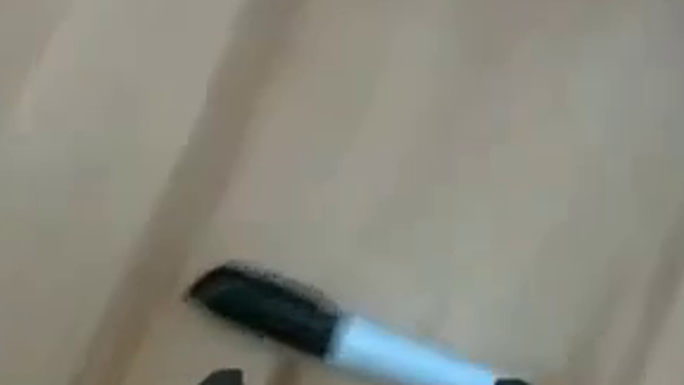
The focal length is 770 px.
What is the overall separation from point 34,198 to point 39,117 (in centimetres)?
2.0

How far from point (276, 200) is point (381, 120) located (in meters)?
0.034

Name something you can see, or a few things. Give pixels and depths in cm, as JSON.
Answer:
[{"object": "loose marker", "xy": [340, 336], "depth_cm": 18.7}]

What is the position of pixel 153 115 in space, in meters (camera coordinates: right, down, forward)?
(-0.047, -0.019, 0.193)

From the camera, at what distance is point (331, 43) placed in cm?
20.3

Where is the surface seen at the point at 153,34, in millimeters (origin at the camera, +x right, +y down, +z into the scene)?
(-48, -40, 198)

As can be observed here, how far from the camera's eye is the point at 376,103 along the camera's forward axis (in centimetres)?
20.1

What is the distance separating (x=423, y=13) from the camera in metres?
0.208

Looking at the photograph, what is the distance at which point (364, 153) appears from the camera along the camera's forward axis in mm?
198

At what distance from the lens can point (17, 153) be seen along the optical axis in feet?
0.616

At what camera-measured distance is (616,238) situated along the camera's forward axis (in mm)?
202

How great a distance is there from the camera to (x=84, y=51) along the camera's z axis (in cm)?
19.5

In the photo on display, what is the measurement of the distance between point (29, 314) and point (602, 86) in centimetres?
15.7

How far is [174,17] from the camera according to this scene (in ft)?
0.653

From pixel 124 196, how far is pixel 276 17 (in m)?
0.060
